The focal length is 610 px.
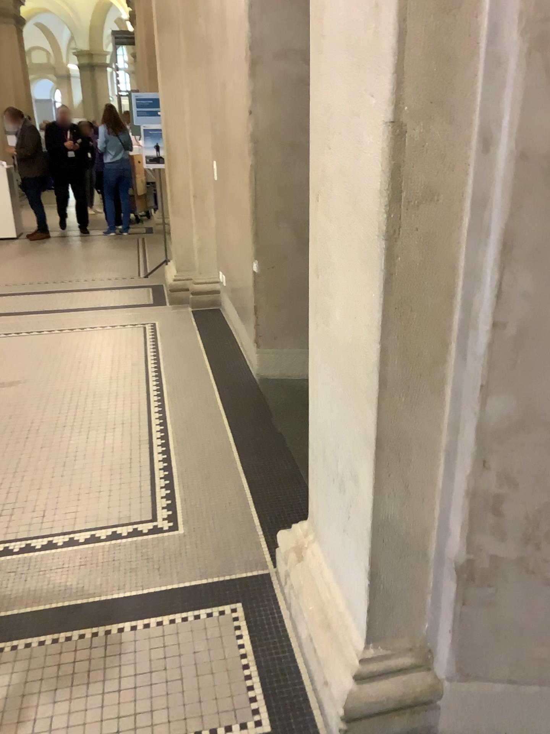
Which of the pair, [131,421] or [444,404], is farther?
[131,421]

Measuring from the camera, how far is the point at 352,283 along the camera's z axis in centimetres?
138

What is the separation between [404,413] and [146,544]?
141 centimetres

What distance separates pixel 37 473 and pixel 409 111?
242 cm

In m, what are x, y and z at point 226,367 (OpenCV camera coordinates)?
(-0.33, 0.01, 4.02)

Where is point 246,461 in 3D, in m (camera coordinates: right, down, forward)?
(-0.14, 0.46, 2.89)

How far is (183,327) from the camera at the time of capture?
16.0ft

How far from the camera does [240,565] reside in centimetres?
223

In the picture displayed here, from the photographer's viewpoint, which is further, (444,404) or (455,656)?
(455,656)

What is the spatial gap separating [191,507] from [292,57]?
2356 millimetres

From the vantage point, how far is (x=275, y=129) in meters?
3.37

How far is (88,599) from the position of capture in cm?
206

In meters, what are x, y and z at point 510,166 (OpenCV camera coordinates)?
(0.41, -0.35, 1.07)

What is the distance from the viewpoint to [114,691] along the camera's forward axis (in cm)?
173

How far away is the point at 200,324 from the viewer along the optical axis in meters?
4.94

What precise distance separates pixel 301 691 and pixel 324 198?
134 cm

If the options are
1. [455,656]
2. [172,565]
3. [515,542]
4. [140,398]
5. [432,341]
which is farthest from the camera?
[140,398]

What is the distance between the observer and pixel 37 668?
5.97ft

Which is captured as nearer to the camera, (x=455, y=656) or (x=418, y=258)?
(x=418, y=258)

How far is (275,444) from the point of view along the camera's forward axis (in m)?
3.07

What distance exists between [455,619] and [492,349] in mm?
677

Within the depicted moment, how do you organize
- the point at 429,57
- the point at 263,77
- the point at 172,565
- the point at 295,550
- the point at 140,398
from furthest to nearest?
the point at 140,398, the point at 263,77, the point at 172,565, the point at 295,550, the point at 429,57

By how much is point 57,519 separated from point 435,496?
1.70 metres
